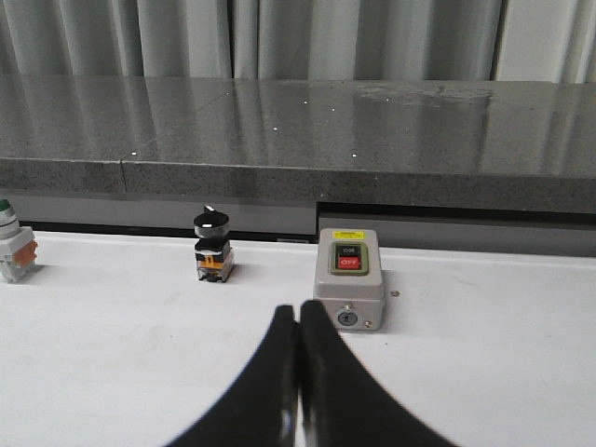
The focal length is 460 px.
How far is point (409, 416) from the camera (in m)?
0.07
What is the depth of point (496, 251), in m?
0.53
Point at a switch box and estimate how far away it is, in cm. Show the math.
Pixel: (348, 277)
Endpoints: (315, 279), (382, 279)
Size in the image = 382 − 315 = 67 px
True size ≈ 5.6 cm
Distance from the camera = focal length × true size ÷ size in the image = 460 × 5.6 ÷ 67 = 38.4 cm
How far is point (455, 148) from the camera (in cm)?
56.8
